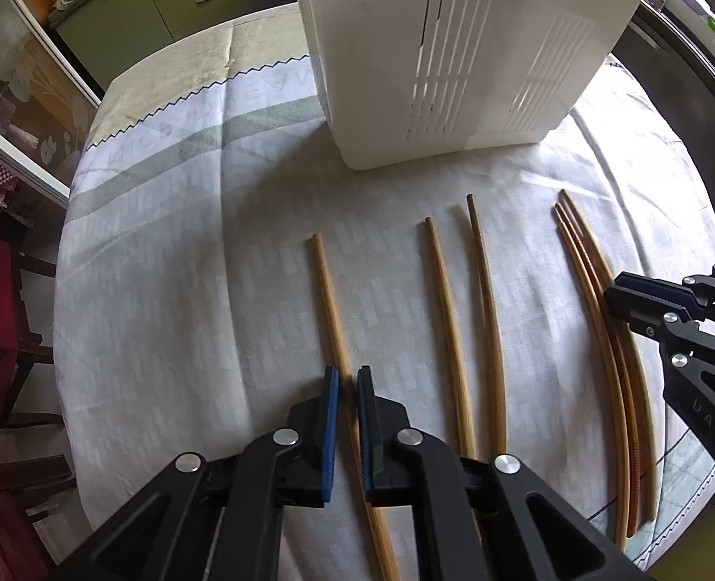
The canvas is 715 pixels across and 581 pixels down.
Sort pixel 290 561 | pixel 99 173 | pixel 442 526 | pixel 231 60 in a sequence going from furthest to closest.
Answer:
pixel 231 60 → pixel 99 173 → pixel 290 561 → pixel 442 526

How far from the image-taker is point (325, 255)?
141mm

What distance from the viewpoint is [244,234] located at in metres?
0.14

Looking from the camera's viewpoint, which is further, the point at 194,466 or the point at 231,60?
the point at 231,60

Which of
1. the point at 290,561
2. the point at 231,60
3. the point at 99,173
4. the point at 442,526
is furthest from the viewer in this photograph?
the point at 231,60

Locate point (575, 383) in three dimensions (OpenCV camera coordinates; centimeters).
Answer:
(11.1, 4.6, 12.4)

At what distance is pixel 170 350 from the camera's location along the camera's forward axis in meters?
0.13

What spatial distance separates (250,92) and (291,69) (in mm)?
34

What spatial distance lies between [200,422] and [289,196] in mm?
119

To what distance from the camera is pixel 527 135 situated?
145 millimetres

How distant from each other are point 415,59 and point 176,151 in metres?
0.16

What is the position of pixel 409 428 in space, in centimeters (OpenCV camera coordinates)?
(1.5, 3.9, 8.2)

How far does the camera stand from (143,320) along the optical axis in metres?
0.14

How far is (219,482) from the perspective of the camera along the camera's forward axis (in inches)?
2.43

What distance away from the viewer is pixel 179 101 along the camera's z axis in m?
0.17

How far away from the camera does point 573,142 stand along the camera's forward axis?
0.517 feet

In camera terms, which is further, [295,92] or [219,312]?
[295,92]

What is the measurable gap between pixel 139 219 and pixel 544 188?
23.8cm

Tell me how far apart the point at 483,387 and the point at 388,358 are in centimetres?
4.5

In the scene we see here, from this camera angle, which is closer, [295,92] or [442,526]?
[442,526]

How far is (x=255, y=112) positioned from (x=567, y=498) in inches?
11.34

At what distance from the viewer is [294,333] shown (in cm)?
13.3

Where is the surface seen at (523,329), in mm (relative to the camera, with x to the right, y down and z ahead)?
(78, 18, 131)
